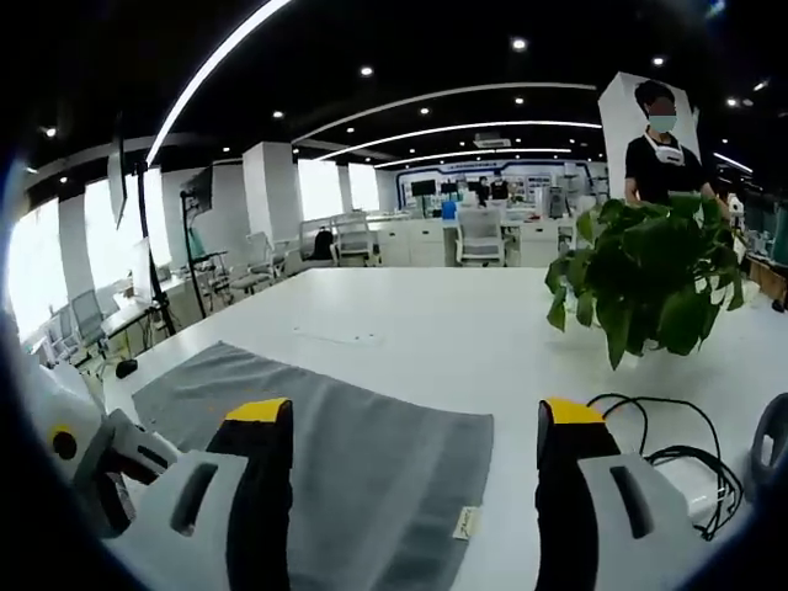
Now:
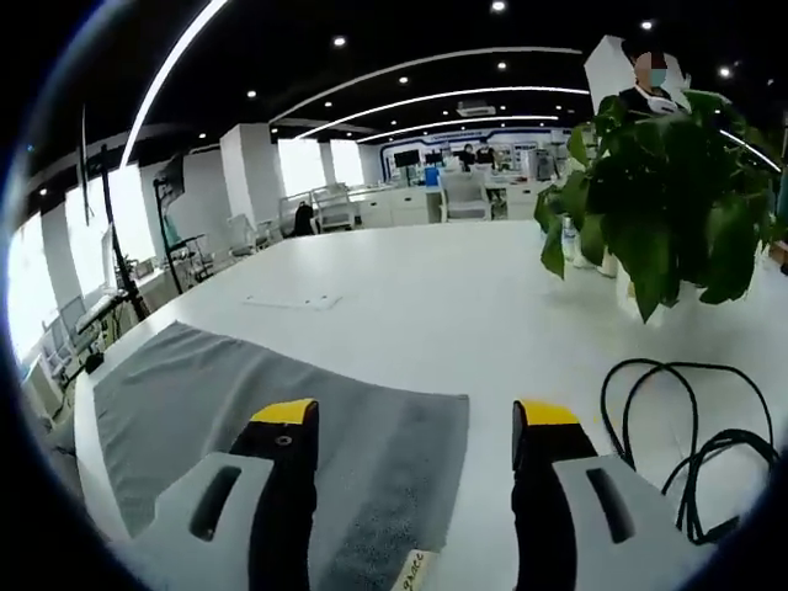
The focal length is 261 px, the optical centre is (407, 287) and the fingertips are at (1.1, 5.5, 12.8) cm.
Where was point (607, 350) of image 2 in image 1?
[593, 386]
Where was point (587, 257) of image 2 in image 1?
[580, 321]
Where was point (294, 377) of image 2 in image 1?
[361, 402]
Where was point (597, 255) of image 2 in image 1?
[587, 320]
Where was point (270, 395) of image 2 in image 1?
[343, 416]
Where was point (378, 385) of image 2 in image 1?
[429, 408]
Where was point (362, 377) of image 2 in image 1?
[416, 402]
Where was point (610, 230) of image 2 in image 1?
[598, 305]
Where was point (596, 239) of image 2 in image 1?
[588, 310]
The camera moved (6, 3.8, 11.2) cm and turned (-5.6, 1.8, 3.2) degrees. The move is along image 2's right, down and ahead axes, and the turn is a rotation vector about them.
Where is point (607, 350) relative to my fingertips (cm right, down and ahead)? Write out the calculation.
Same point in image 1: (593, 386)
Lens distortion: too large to triangulate
Depth by eye: about 22.3 cm
Right of the camera: about 22.6 cm
Down from the camera: about 7.1 cm
Offset = (right, down, depth) - fingertips = (22.6, 7.1, 22.3) - (1.1, 5.5, 12.8) = (21.5, 1.6, 9.5) cm
If I closed now, would that point be between the fingertips? no
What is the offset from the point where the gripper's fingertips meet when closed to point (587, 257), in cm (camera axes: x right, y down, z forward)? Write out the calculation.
Same point in image 1: (580, 321)
Lens distortion: too large to triangulate
Depth by eye: about 23.8 cm
Right of the camera: about 20.1 cm
Down from the camera: about -3.3 cm
Offset = (right, down, depth) - fingertips = (20.1, -3.3, 23.8) - (1.1, 5.5, 12.8) = (19.0, -8.8, 11.0) cm
If I closed now, would that point be between the fingertips? no
